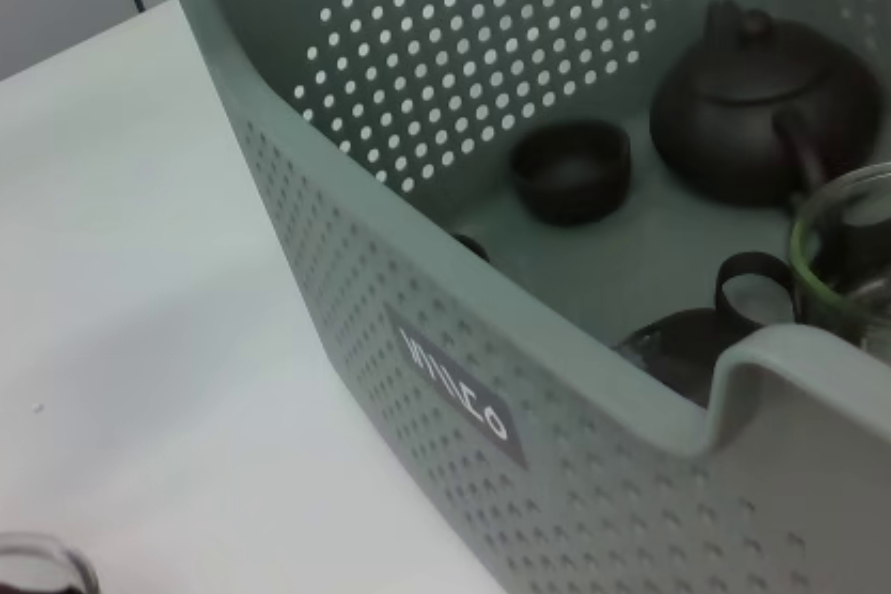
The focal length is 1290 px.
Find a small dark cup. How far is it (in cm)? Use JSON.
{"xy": [567, 167], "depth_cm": 50.9}
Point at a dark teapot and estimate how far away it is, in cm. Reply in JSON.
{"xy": [766, 110], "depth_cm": 46.6}
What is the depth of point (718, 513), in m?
0.23
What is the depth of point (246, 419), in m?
0.47
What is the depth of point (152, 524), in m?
0.44
